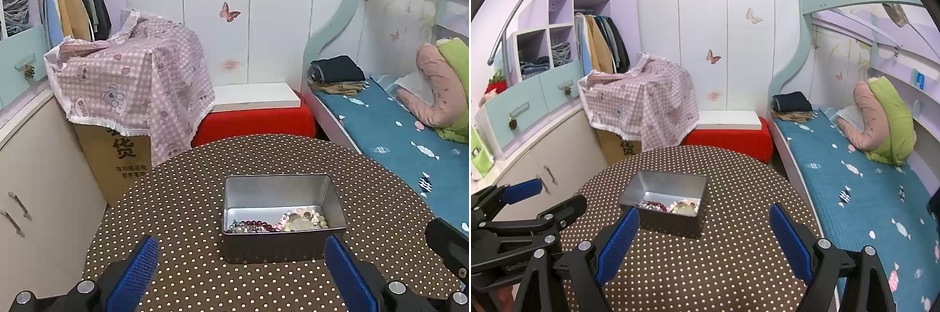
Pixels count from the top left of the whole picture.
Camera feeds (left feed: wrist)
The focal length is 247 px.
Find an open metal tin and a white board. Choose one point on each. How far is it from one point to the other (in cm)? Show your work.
Open metal tin: pixel (281, 192), depth ≈ 34.8 cm
White board: pixel (258, 97), depth ≈ 146.1 cm
Difference in the image plane ≈ 49.1 cm
Depth difference = 146.1 - 34.8 = 111.3 cm
Straight-line distance = √(difference in the image plane² + depth difference²) = √(49.1² + 111.3²) = 121.6 cm
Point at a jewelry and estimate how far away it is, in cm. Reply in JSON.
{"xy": [281, 225], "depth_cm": 33.9}
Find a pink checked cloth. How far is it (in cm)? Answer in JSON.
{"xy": [134, 81], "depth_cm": 76.6}
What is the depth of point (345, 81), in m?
1.39
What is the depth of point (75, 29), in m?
0.81
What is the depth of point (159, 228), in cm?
35.1
